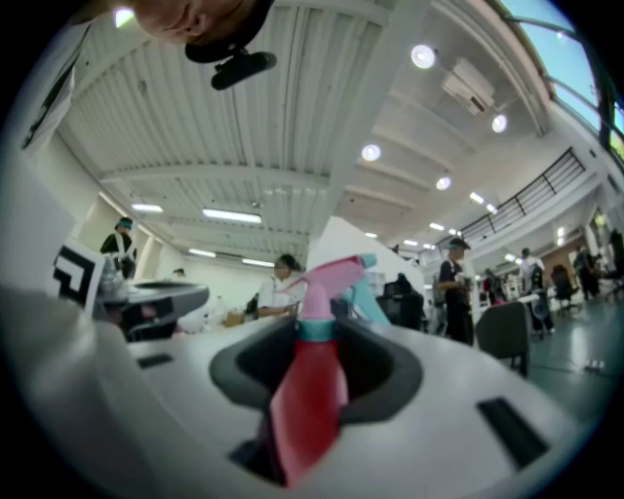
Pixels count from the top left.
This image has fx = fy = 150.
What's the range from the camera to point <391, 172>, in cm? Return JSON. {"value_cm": 555.6}
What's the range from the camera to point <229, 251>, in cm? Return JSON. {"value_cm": 497.4}
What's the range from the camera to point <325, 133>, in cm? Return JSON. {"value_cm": 141.3}
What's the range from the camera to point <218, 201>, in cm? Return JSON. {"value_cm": 261.6}
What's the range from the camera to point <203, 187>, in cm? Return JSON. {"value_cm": 222.9}
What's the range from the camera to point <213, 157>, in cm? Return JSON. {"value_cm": 167.7}
